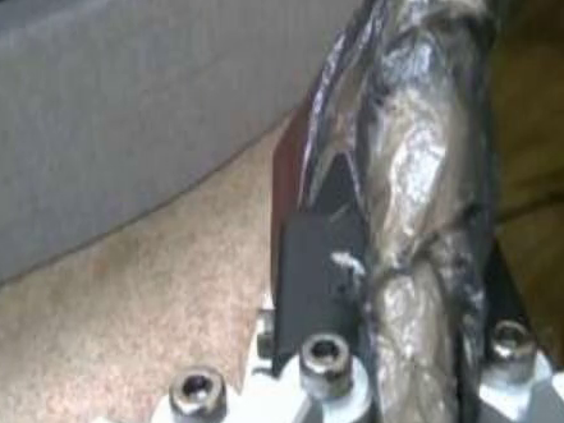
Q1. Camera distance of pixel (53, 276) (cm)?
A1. 54.2 cm

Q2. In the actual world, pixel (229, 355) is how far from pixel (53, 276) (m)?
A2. 0.170 m

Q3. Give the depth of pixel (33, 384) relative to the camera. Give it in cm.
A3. 48.1 cm

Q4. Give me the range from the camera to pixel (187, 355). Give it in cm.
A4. 49.3 cm

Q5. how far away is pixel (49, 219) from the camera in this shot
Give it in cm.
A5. 52.3 cm

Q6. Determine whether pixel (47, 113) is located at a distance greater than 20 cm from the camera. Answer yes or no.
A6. yes

